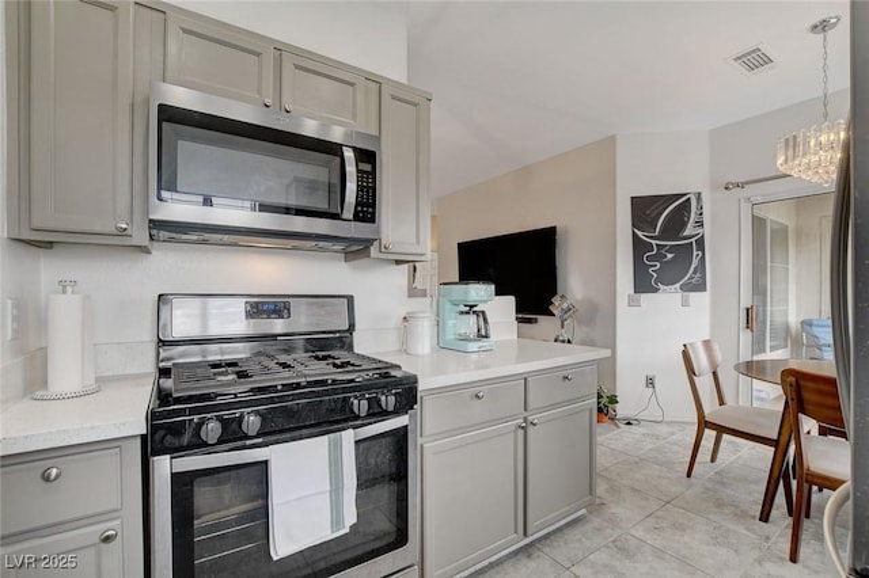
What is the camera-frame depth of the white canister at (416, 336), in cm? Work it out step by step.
Opposite edges: (418, 311), (418, 355)
Actual size across the line of sight ≈ 22.3 cm
Apparent size = 355 - 311 = 44 px
Focal length ≈ 410 px
Depth = focal length · actual size / apparent size = 410 · 22.3 / 44 = 207.8 cm
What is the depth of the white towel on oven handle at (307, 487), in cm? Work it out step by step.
Opposite edges: (351, 429), (273, 559)
Actual size across the line of sight ≈ 46.5 cm
Apparent size = √((351 - 273)² + (559 - 429)²) = 152 px
Depth = focal length · actual size / apparent size = 410 · 46.5 / 152 = 125.4 cm
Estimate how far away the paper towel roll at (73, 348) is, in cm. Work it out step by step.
Opposite edges: (70, 292), (70, 392)
Actual size across the line of sight ≈ 30.7 cm
Apparent size = 392 - 292 = 100 px
Depth = focal length · actual size / apparent size = 410 · 30.7 / 100 = 125.9 cm
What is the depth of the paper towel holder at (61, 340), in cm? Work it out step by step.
Opposite edges: (59, 280), (70, 398)
Actual size across the line of sight ≈ 36.4 cm
Apparent size = √((70 - 59)² + (398 - 280)²) = 119 px
Depth = focal length · actual size / apparent size = 410 · 36.4 / 119 = 125.4 cm
